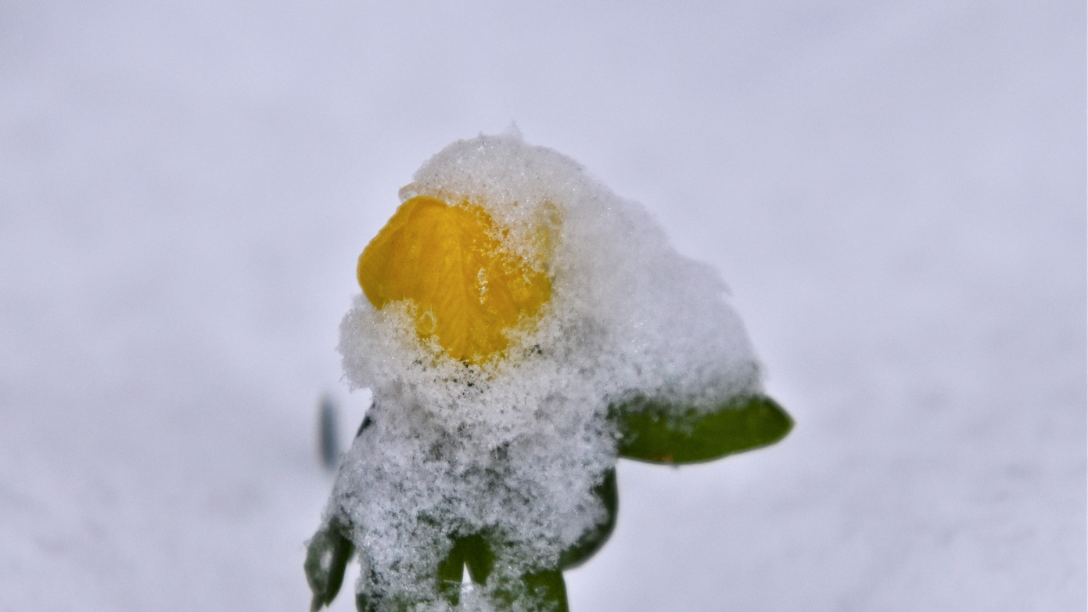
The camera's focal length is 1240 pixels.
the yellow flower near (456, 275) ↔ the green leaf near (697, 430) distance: 31 mm
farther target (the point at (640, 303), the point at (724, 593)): the point at (724, 593)
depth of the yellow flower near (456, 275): 109 mm
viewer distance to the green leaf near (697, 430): 123 mm
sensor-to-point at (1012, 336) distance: 165 mm
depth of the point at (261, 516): 160 mm
